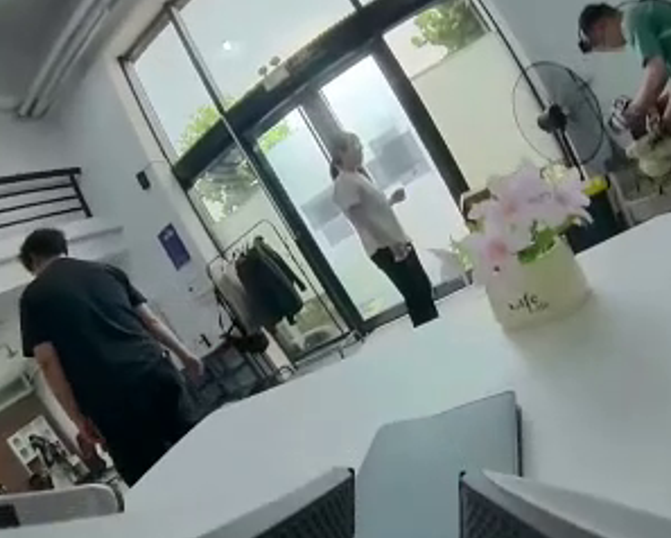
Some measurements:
<question>Which is the more distant of the point at (563,66) and the point at (543,480)?</question>
<answer>The point at (563,66)</answer>
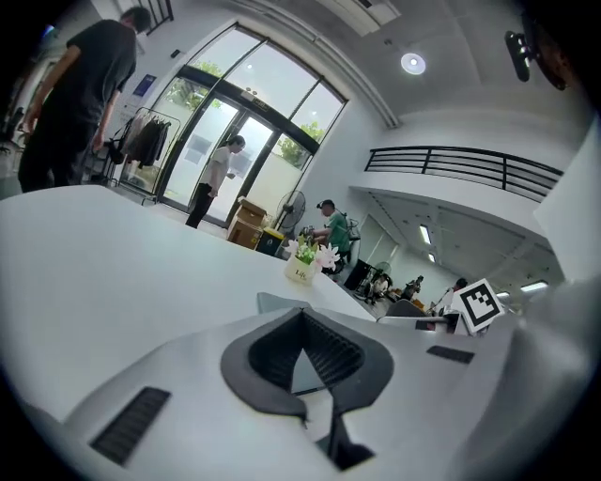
<question>Which is the more distant of the point at (426,255) and the point at (311,305)?</question>
<answer>The point at (426,255)</answer>
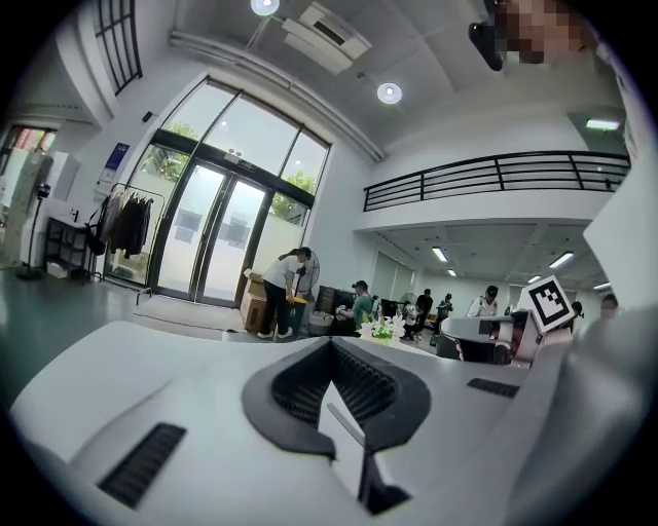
<question>Which is the more distant of the point at (405,176) and the point at (264,359)?</question>
<answer>The point at (405,176)</answer>
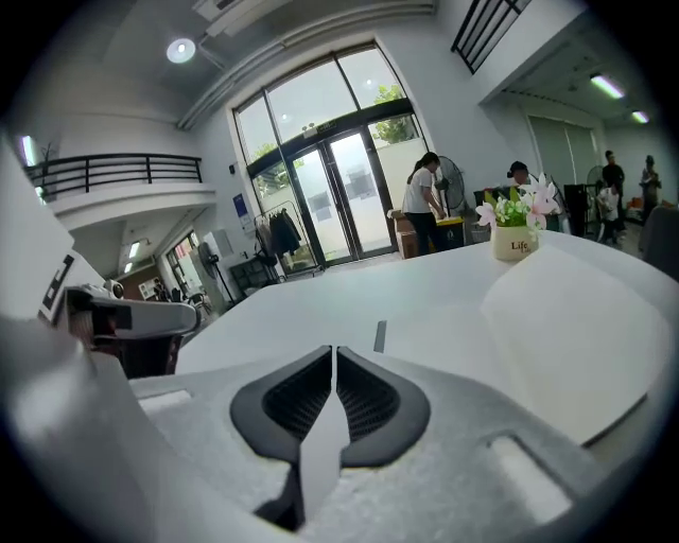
<question>Which is the more distant of the point at (456,272) and the point at (449,338)?</question>
<answer>The point at (456,272)</answer>
